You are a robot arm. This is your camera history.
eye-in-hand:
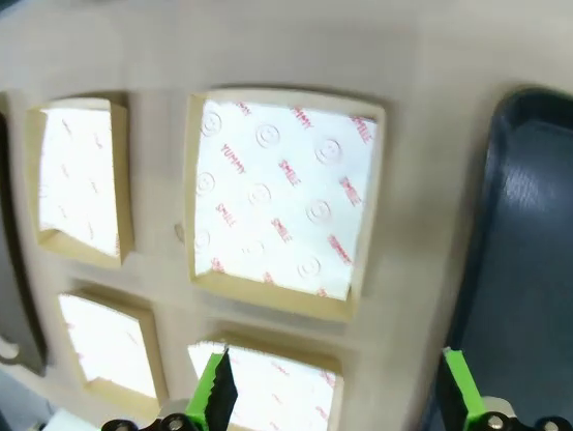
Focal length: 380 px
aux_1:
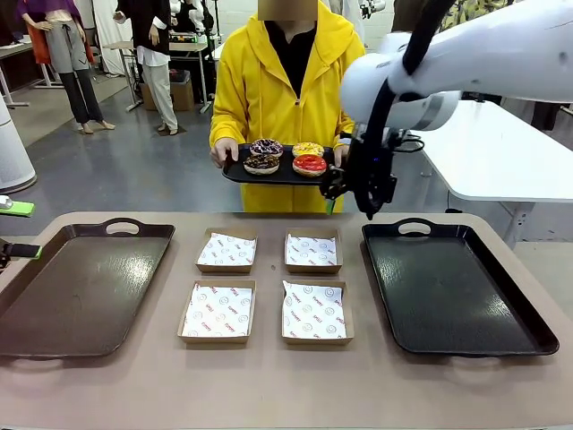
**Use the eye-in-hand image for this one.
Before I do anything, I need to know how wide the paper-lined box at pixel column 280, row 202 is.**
Roughly 0.138 m.

